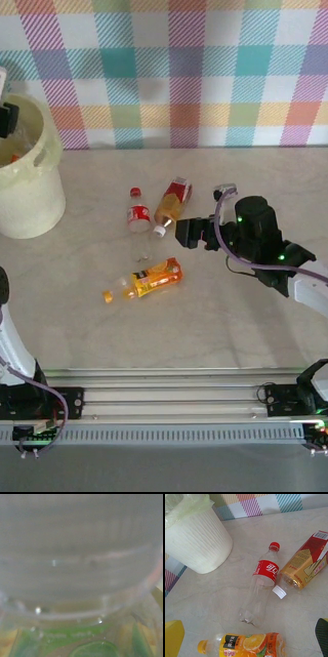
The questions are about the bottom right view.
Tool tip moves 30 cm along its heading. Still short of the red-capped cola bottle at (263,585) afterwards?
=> no
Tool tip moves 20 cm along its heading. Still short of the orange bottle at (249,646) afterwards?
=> no
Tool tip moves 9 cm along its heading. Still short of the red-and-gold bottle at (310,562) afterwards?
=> yes
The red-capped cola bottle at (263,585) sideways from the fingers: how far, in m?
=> The left/right displacement of the red-capped cola bottle at (263,585) relative to the tool tip is 0.035 m right.
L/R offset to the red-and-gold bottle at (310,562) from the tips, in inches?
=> To line the gripper up with the red-and-gold bottle at (310,562), it needs to move 5.2 in right.
